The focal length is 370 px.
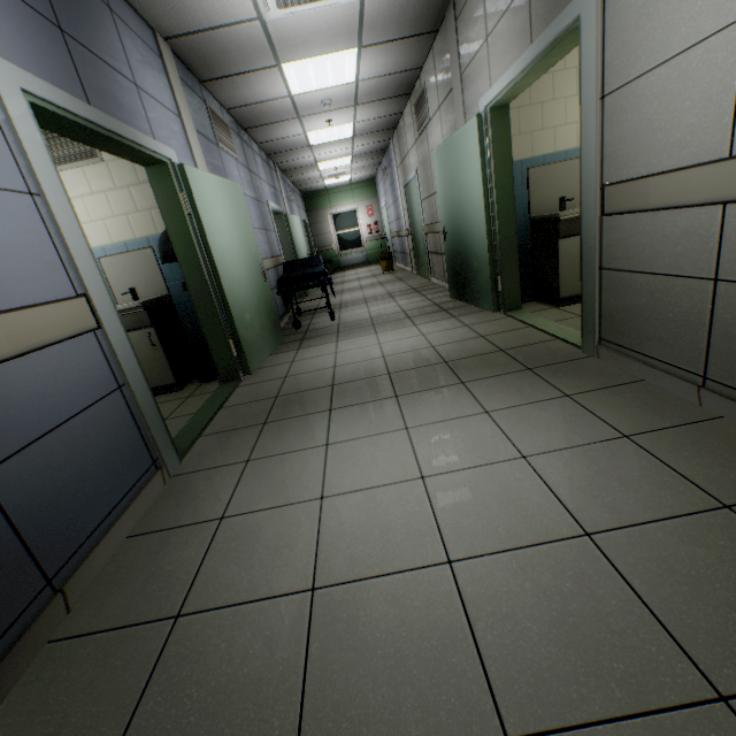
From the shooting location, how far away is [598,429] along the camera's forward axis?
187 cm

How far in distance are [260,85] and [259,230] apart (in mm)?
1935

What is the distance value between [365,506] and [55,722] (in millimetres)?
1155

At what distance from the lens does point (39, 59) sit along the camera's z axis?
75.6 inches

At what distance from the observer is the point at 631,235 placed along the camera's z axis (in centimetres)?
213

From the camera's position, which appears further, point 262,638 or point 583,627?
point 262,638

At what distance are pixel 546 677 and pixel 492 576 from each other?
308 millimetres

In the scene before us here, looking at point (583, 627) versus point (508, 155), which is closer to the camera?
point (583, 627)

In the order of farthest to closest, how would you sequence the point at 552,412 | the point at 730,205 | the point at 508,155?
the point at 508,155
the point at 552,412
the point at 730,205

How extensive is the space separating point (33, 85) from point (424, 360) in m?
2.95

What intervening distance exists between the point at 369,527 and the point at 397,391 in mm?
1370

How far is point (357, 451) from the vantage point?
2.13 metres

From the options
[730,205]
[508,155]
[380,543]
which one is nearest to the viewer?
[380,543]

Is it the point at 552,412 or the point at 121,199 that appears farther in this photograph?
the point at 121,199

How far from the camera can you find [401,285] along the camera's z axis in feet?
26.8

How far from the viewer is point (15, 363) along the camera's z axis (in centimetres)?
145

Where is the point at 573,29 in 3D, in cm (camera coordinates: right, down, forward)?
(125, -207, 225)

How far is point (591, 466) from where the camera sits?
163 centimetres

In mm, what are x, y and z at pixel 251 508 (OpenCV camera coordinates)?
(-579, 699, 1826)

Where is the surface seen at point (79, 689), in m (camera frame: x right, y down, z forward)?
(-0.90, 1.01, 1.15)

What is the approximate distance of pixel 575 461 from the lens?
1682 millimetres

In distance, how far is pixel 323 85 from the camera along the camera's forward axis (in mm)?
5324

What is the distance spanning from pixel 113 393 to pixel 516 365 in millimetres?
2656
